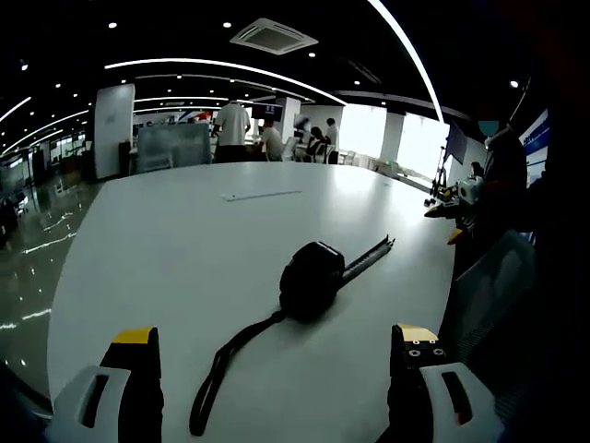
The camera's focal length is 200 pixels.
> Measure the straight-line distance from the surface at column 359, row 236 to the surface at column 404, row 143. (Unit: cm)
approximately 590.8cm
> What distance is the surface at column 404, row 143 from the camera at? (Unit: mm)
approximately 4519mm
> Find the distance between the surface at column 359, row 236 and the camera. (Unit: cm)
approximately 44.4cm
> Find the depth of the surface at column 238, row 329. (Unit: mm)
approximately 198mm
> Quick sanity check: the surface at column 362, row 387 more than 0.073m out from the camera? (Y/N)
Y
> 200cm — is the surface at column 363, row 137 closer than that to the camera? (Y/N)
N
